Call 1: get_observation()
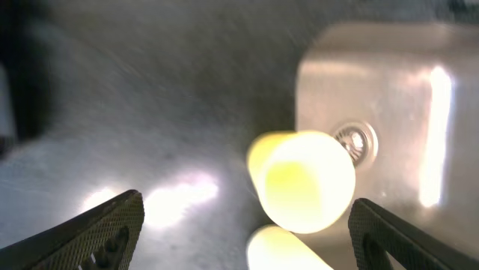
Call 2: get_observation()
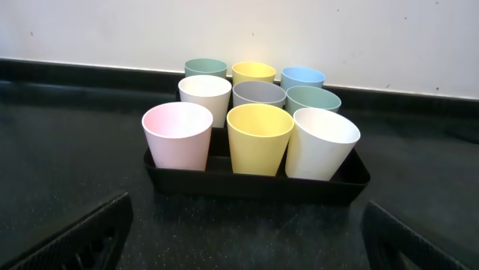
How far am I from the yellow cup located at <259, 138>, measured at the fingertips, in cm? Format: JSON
{"estimate_cm": 16.1}

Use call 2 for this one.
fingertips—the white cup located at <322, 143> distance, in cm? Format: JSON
{"estimate_cm": 18.2}

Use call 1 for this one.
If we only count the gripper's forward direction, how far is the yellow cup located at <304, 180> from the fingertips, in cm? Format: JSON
{"estimate_cm": 11.6}

